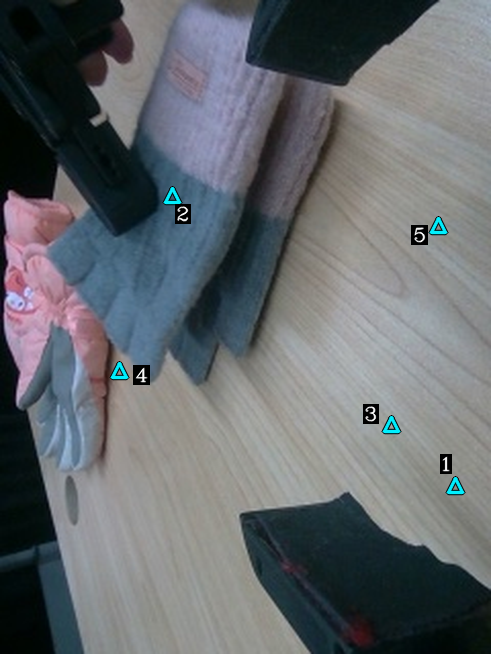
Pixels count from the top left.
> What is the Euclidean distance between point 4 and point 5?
A straight line from point 4 to point 5 would be 26.8cm long.
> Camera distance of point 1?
Looking through the camera, point 1 is about 13.2cm away.
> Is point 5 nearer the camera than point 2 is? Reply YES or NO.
YES
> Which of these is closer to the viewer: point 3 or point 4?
Weighing point 3 against point 4 for camera distance, the nearer is point 3.
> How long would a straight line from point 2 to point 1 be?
The distance separating point 2 and point 1 is roughly 14.6cm.
